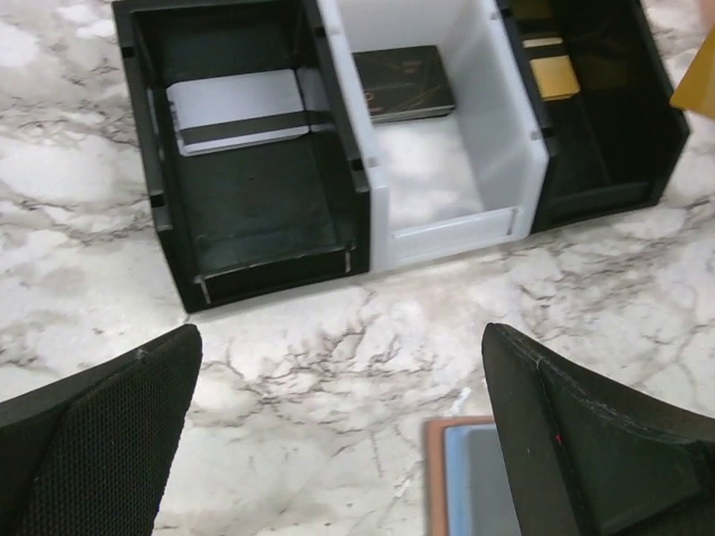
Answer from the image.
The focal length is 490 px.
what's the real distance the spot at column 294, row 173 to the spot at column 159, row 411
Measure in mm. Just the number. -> 257
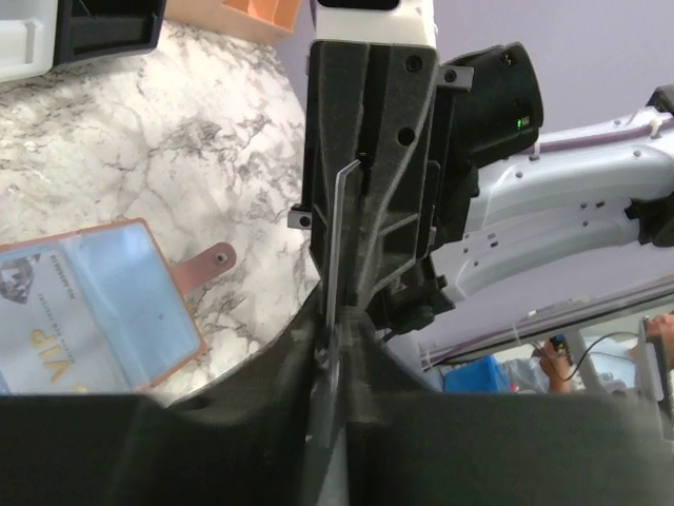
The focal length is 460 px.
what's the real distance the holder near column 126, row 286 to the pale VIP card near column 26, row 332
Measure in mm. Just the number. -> 69
